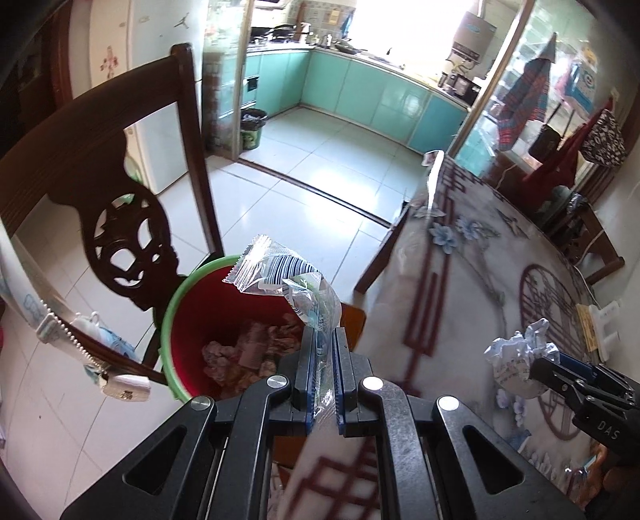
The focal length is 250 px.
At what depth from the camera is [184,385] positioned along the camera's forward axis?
253 mm

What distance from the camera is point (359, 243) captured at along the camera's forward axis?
1.353 m

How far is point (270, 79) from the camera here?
1606 millimetres

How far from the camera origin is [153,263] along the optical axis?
35.8cm

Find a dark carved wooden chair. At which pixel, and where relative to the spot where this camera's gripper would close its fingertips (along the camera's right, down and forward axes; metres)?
[120,224], offset (-0.292, -0.101, 0.138)

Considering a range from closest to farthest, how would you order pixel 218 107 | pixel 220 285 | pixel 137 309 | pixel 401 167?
pixel 220 285 < pixel 137 309 < pixel 218 107 < pixel 401 167

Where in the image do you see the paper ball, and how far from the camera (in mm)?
[516,360], 140 mm

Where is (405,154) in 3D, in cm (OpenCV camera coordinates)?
(84.7, -115.2, 217.0)

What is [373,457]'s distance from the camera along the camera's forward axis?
0.586 ft

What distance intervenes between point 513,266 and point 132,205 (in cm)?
68.8

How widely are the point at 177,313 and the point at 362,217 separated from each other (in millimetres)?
1316

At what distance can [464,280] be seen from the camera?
32.9cm

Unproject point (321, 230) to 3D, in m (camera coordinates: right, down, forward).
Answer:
(0.005, -0.216, 1.343)

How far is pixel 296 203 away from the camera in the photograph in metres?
1.426

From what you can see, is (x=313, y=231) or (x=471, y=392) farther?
(x=313, y=231)

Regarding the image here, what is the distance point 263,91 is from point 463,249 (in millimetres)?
2096

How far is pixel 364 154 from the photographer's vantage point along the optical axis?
6.421 ft

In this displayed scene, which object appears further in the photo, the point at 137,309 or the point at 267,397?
the point at 137,309

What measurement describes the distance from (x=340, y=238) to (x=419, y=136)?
5.352ft

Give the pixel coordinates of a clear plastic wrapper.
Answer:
[280,276]
